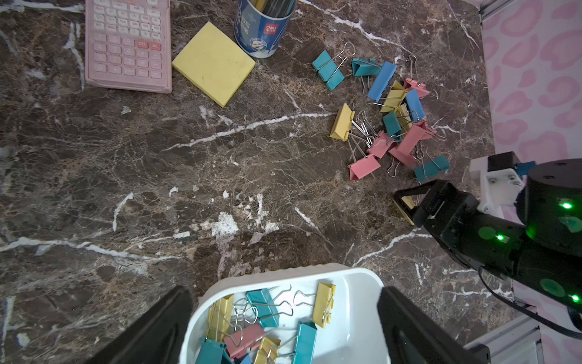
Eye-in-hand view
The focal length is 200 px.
The pink calculator at (129, 45) is positioned to the gripper's left.
Measured sideways from the fingers, the position of the pencil tube at (264, 28) is 2.3 centimetres to the left.
In the pointing direction, the distance still to close between the jaws and the pencil tube at (264, 28) is 23.5 centimetres.
Looking down the gripper's axis, the fingertips are behind the pink calculator at (129, 45) by 20.7 centimetres.
